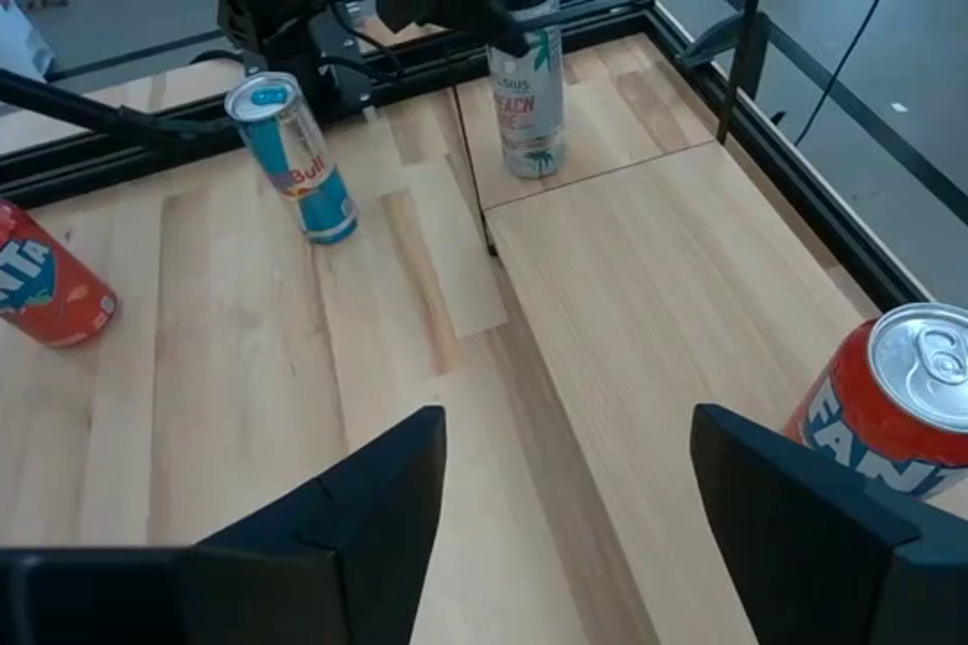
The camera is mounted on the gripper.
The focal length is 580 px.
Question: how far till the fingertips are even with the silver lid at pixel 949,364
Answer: The remaining forward travel before the fingers are even with the silver lid at pixel 949,364 is 9.7 cm.

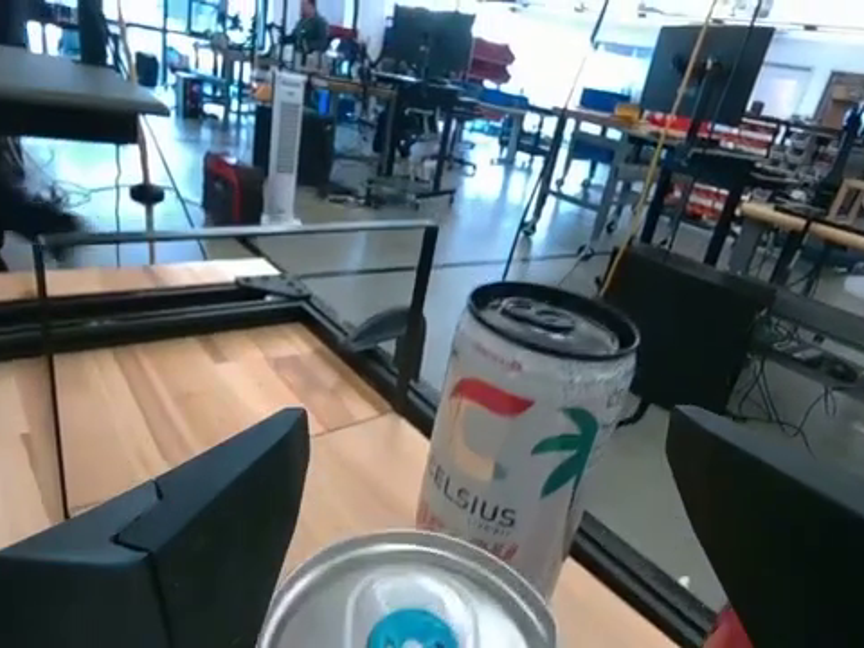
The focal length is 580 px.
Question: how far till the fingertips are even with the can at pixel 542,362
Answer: The remaining forward travel before the fingers are even with the can at pixel 542,362 is 5.6 cm.

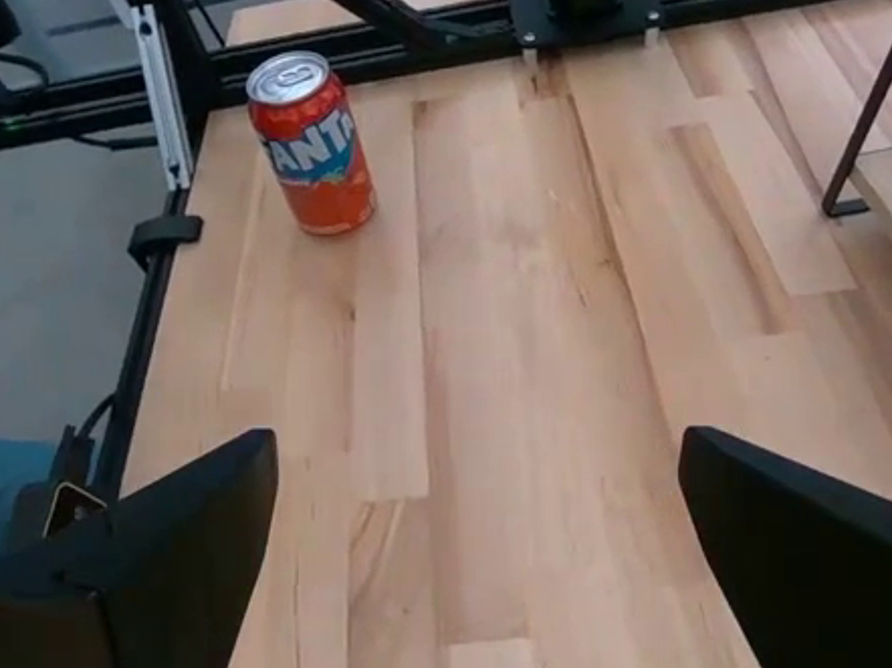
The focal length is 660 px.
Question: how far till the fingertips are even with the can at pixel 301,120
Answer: The remaining forward travel before the fingers are even with the can at pixel 301,120 is 33.8 cm.

